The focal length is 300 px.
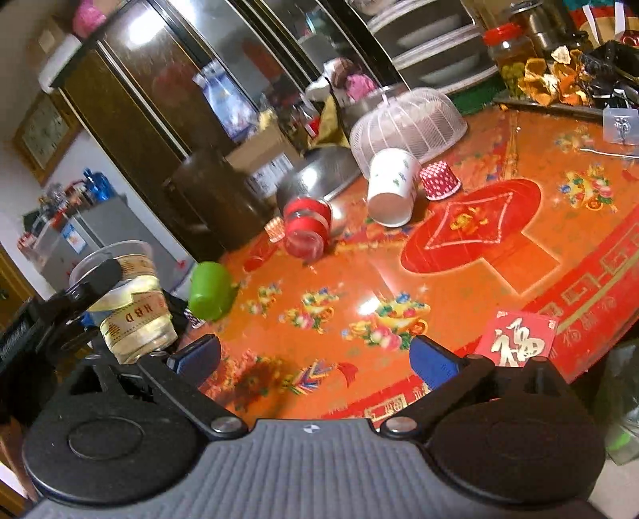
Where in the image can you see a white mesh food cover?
(411, 123)

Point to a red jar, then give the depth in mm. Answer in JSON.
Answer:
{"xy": [306, 229], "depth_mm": 380}

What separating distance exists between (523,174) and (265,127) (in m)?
0.666

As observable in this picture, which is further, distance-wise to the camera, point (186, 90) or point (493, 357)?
point (186, 90)

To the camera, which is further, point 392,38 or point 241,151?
point 241,151

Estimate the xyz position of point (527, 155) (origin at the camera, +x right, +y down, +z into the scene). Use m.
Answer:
(0.260, -0.137, 0.278)

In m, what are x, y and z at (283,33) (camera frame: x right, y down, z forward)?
(-0.139, -1.015, 0.992)

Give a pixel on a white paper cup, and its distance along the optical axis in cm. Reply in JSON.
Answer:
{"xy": [391, 191], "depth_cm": 30.7}

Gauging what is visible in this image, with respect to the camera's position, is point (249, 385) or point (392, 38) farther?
point (392, 38)

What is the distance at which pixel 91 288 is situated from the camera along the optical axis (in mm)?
142

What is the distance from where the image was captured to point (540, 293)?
16.3cm

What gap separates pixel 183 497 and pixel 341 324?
25.0 cm

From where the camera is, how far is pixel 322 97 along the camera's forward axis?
29.46 inches

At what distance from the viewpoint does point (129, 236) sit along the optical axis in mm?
1553

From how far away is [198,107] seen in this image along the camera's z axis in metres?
1.100

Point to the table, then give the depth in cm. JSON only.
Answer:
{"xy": [519, 255], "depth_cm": 19.8}

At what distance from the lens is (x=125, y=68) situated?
938 mm

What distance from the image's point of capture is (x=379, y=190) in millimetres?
317

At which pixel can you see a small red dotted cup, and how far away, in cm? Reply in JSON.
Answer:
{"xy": [439, 181], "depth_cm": 31.7}

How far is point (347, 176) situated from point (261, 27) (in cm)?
99.0

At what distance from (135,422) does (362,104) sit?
81.3cm

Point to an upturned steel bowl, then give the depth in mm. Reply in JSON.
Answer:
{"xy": [316, 179], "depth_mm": 595}

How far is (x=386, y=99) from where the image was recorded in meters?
0.468
